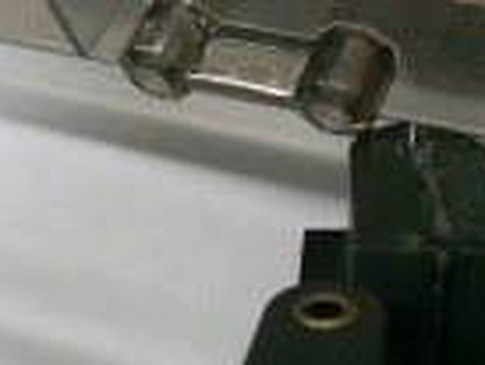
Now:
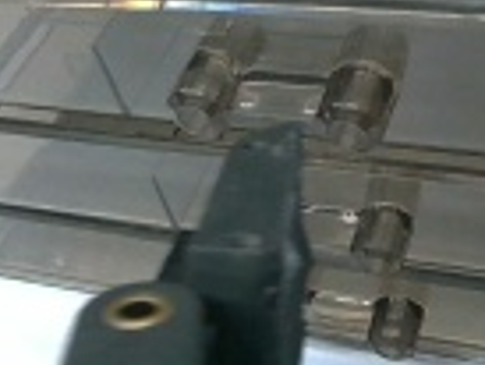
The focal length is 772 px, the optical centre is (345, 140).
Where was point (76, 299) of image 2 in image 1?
hidden
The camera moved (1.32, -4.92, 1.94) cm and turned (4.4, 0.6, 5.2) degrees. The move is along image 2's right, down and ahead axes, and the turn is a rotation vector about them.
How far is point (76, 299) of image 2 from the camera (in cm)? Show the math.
In image 1: hidden, so can't triangulate
Depth by eye: about 20.4 cm
